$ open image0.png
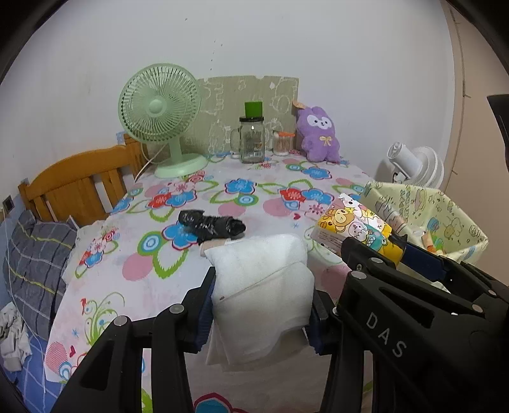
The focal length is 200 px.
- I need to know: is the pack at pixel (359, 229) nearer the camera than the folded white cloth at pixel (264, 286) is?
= nope
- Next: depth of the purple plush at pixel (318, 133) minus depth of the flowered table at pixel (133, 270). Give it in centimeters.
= 32.1
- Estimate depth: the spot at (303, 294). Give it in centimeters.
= 8.7
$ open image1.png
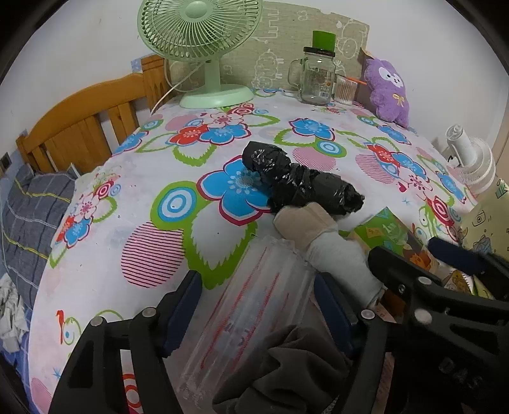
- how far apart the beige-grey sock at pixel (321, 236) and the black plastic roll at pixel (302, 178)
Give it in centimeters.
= 5.0
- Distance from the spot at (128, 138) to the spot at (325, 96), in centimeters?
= 41.9
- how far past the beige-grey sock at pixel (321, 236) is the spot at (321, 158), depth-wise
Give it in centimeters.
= 9.5
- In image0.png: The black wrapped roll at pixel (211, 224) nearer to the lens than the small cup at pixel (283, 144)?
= yep
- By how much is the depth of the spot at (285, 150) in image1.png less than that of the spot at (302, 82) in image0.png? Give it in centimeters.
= 33.4
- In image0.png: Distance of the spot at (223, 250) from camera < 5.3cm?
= nope
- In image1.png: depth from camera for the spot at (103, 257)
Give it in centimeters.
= 12.9
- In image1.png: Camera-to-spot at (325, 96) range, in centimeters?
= 36.0
